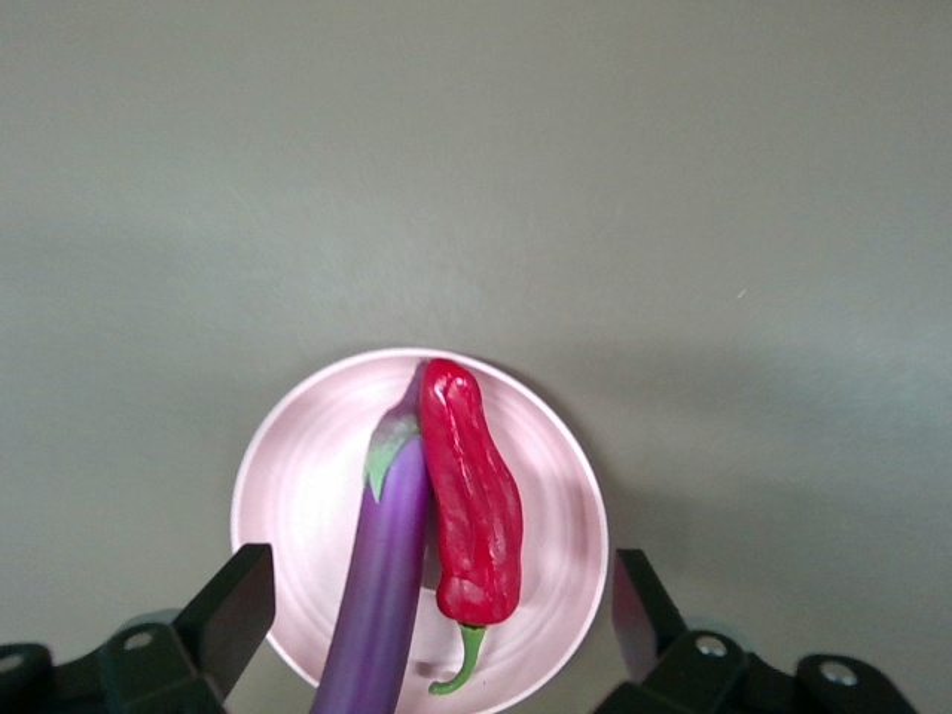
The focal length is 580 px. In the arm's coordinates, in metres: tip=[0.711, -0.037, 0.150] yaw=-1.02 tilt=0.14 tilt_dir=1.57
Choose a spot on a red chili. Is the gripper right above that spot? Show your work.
Red chili: at (469, 497)
Spot straight below the gripper: (487, 489)
Gap right in the picture ~ -0.008 m
Gap up in the picture ~ -0.004 m
Picture right, in the arm's axes = (cos(yaw), sin(yaw)) = (cos(-1.02), sin(-1.02)) = (0.523, -0.852)
Picture up, in the arm's axes = (-sin(yaw), cos(yaw)) = (0.852, 0.523)
Move = gap right * picture right + gap up * picture up = -0.008 * (0.523, -0.852) + (-0.004) * (0.852, 0.523) = (-0.008, 0.005) m
Goal = tip + move = (0.711, -0.037) + (-0.008, 0.005) = (0.703, -0.032) m
Distance to move = sqrt((-0.008)**2 + 0.005**2) = 0.009 m
Lined up (within 0.02 m)? 0.009 < 0.02, so yes
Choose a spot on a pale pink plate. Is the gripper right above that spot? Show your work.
Pale pink plate: at (304, 491)
Spot straight below the gripper: (487, 489)
Gap right in the picture ~ -0.108 m
Gap up in the picture ~ -0.011 m
Picture right, in the arm's axes = (cos(yaw), sin(yaw)) = (cos(-1.02), sin(-1.02)) = (0.523, -0.852)
Picture up, in the arm's axes = (-sin(yaw), cos(yaw)) = (0.852, 0.523)
Move = gap right * picture right + gap up * picture up = -0.108 * (0.523, -0.852) + (-0.011) * (0.852, 0.523) = (-0.066, 0.086) m
Goal = tip + move = (0.711, -0.037) + (-0.066, 0.086) = (0.645, 0.049) m
Distance to move = sqrt((-0.066)**2 + 0.086**2) = 0.108 m
Lined up (within 0.02 m)? 0.108 >= 0.02, so no
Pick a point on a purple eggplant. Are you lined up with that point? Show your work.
Purple eggplant: at (384, 580)
Spot straight below the gripper: (487, 489)
Gap right in the picture ~ -0.049 m
Gap up in the picture ~ -0.043 m
Picture right, in the arm's axes = (cos(yaw), sin(yaw)) = (cos(-1.02), sin(-1.02)) = (0.523, -0.852)
Picture up, in the arm's axes = (-sin(yaw), cos(yaw)) = (0.852, 0.523)
Move = gap right * picture right + gap up * picture up = -0.049 * (0.523, -0.852) + (-0.043) * (0.852, 0.523) = (-0.062, 0.019) m
Goal = tip + move = (0.711, -0.037) + (-0.062, 0.019) = (0.649, -0.018) m
Distance to move = sqrt((-0.062)**2 + 0.019**2) = 0.065 m
Lined up (within 0.02 m)? 0.065 >= 0.02, so no
